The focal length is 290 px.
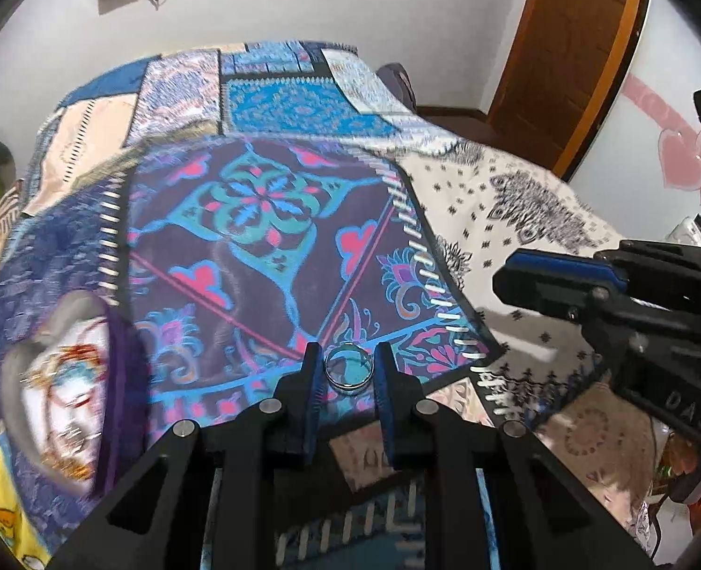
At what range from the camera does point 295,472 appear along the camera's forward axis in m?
0.104

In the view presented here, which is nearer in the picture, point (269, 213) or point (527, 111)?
point (269, 213)

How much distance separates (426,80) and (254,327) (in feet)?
6.052

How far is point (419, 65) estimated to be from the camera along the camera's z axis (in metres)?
1.275

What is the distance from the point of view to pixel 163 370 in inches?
4.63

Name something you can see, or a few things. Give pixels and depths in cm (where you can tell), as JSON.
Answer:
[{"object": "patterned bedspread", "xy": [265, 240], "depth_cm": 15.3}, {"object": "purple heart-shaped jewelry box", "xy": [64, 386]}, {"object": "round silver ring", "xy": [348, 375]}, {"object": "wooden door", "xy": [570, 67]}]

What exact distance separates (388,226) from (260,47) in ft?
2.076

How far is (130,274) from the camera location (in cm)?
13.4

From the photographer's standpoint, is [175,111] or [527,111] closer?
[175,111]

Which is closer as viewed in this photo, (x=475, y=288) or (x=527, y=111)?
(x=475, y=288)

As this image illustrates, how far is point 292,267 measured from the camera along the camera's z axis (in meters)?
0.154

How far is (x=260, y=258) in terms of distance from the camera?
0.494 ft

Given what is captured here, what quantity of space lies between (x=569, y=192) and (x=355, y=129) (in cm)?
29.9

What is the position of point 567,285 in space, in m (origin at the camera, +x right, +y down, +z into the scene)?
(0.077, 0.000, 0.081)

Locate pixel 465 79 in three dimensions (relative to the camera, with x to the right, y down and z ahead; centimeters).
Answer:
(77.2, -136.7, 144.9)

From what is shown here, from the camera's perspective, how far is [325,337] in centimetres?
14.9

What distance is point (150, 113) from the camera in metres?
0.341

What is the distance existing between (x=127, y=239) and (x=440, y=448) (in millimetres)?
193
